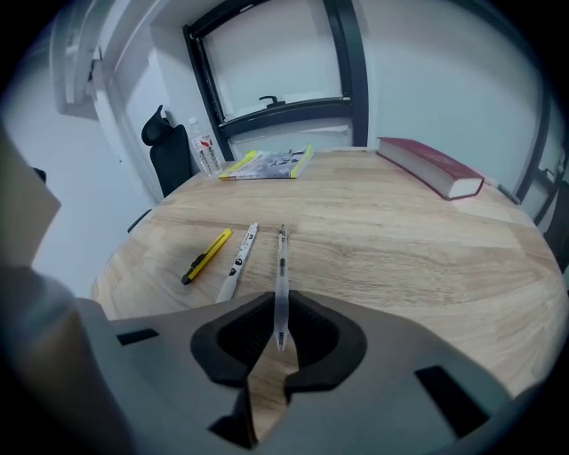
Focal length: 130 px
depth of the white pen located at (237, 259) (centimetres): 16.0
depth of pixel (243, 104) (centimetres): 70.3
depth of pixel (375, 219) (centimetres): 16.7
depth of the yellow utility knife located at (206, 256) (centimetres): 16.9
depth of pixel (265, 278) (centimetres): 14.0
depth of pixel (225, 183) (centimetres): 37.8
